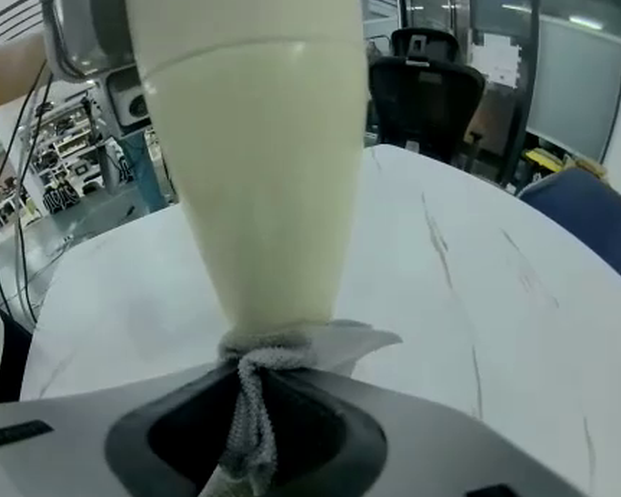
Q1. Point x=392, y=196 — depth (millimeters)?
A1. 310 mm

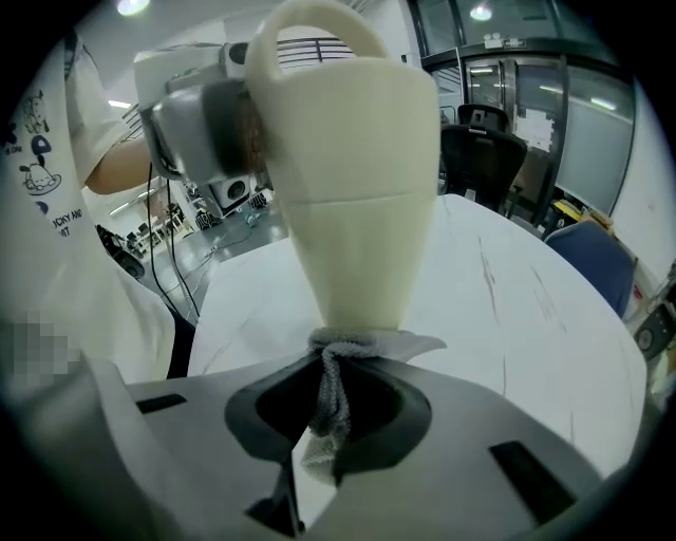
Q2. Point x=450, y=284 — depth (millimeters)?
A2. 188 mm

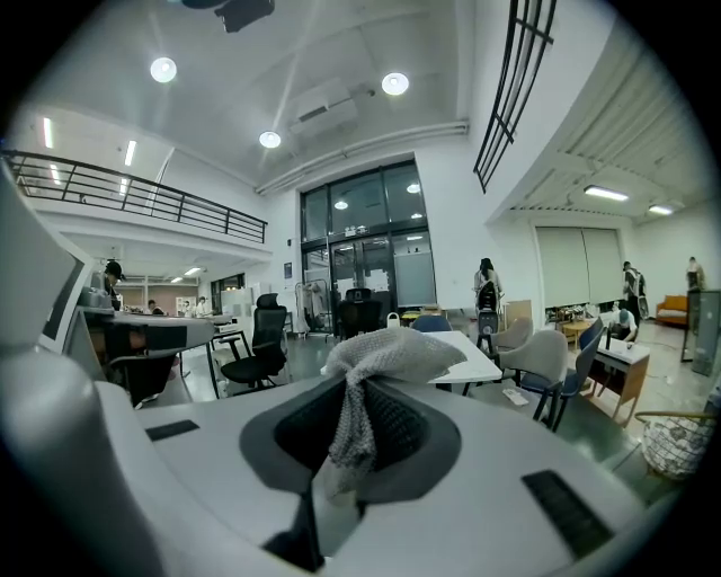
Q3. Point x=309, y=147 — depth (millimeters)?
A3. 3894 mm

